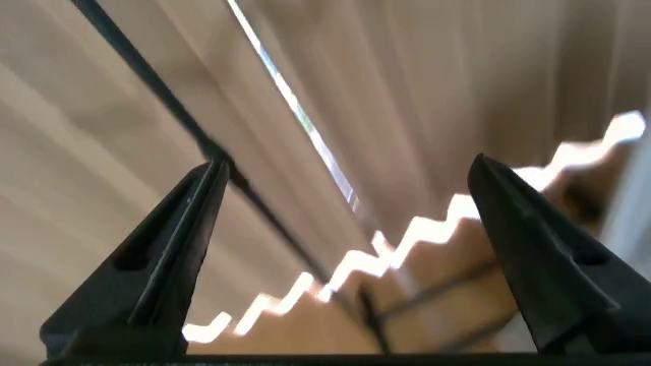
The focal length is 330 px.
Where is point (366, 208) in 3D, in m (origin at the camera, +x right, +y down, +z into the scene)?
(0.119, 0.066, 0.879)

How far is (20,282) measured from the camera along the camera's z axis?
2.447ft

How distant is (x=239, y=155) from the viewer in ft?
2.30

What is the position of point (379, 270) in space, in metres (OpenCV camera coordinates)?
(0.191, 0.285, 1.087)

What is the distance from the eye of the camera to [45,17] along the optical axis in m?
0.46

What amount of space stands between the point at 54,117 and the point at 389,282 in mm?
939

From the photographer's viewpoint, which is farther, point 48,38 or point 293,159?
point 293,159

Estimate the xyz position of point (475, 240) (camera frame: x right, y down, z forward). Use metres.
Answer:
(0.481, 0.177, 1.034)

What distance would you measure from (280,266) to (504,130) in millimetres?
686

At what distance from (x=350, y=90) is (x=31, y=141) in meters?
0.57

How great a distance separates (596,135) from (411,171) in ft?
1.77

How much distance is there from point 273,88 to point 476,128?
0.49 metres

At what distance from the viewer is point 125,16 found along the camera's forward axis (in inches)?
19.55

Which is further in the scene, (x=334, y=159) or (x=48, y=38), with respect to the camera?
(x=334, y=159)

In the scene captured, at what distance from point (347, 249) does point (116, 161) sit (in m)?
0.62

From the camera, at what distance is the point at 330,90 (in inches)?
25.49

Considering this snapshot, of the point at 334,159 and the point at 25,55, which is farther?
the point at 334,159

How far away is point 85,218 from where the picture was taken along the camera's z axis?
2.255 feet

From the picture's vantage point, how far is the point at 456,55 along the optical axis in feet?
2.17

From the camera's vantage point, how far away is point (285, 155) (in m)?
0.72

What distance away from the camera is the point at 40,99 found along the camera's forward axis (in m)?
0.53
